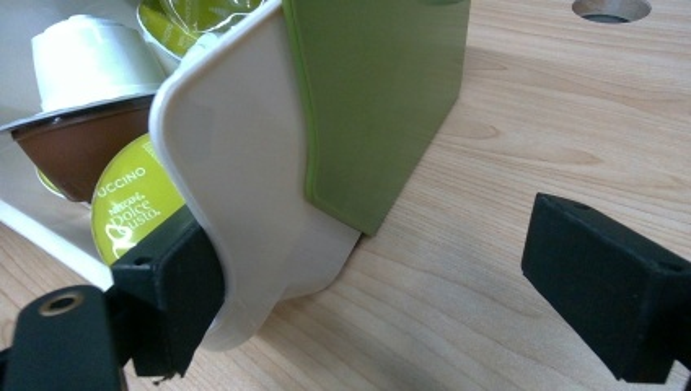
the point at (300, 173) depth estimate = 94 millimetres
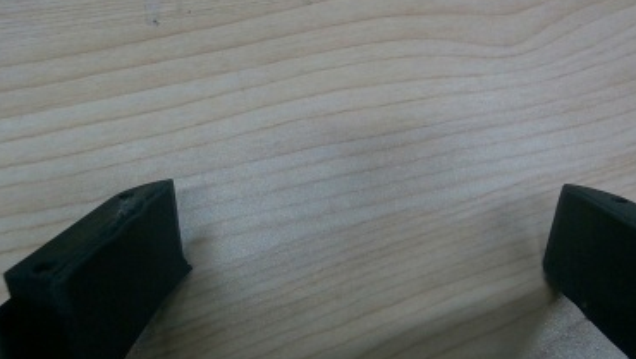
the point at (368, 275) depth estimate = 94 millimetres
